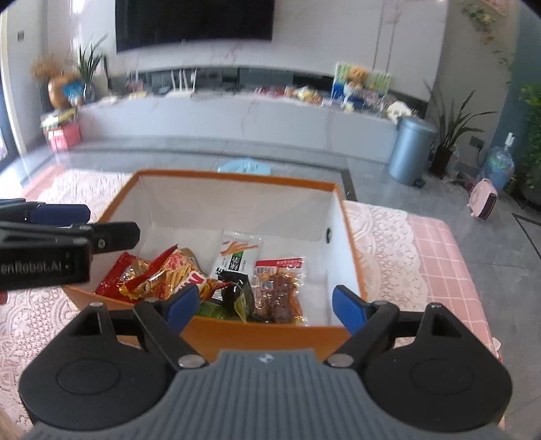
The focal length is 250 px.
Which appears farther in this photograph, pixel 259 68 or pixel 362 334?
pixel 259 68

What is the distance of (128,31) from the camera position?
1231mm

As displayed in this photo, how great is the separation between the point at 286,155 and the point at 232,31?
36.40 inches

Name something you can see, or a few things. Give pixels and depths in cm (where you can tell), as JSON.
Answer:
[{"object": "orange cardboard box", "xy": [236, 178], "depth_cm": 34.2}, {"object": "red meat snack", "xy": [278, 288], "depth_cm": 31.1}, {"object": "dark green pack", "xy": [236, 296]}, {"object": "white pack", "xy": [236, 259], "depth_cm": 35.5}]

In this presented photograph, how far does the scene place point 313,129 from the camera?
5.011ft

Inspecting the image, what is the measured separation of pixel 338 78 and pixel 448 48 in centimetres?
94.4

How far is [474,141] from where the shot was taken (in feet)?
5.030

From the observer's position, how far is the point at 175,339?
65 millimetres

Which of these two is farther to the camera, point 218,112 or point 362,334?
point 218,112

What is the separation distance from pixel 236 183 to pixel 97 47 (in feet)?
7.422

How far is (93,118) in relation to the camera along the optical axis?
5.167 feet

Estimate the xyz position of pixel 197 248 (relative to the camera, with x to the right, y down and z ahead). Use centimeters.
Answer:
(-10.9, 3.3, 38.5)

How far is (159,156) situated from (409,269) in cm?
153.8

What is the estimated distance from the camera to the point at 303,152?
1597mm

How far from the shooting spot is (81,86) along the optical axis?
1.487 metres

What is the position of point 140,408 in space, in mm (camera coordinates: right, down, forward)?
(-27, 39, 39)

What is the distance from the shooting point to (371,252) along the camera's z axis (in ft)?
1.342

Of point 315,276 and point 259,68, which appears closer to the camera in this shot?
point 315,276
